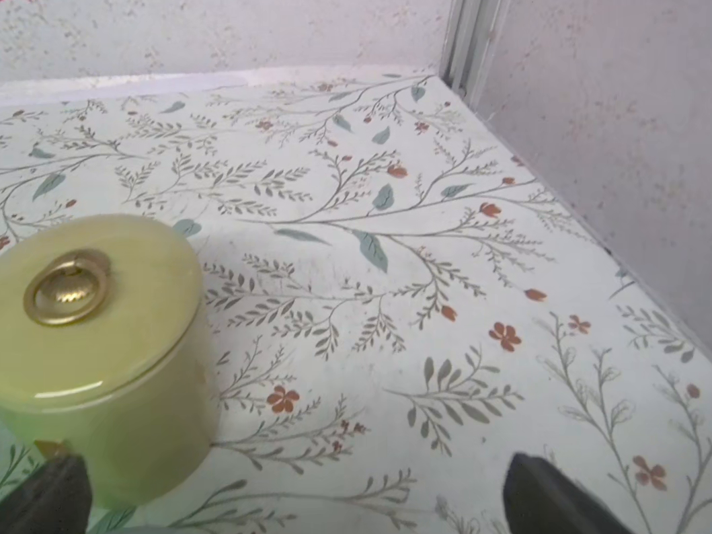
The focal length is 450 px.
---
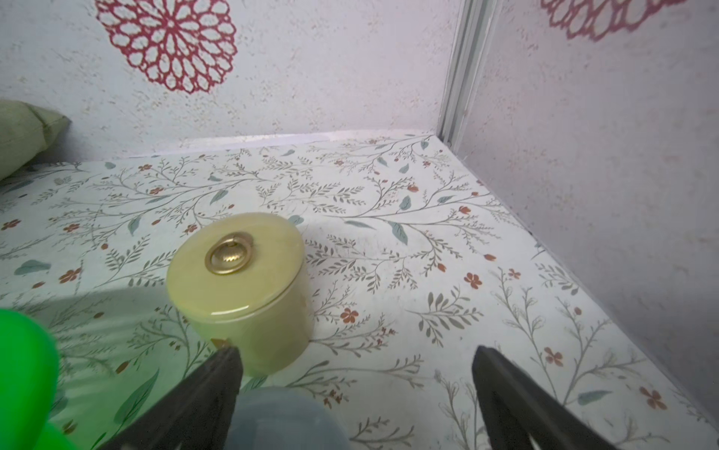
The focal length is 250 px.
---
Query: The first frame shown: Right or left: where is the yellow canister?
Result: Left.
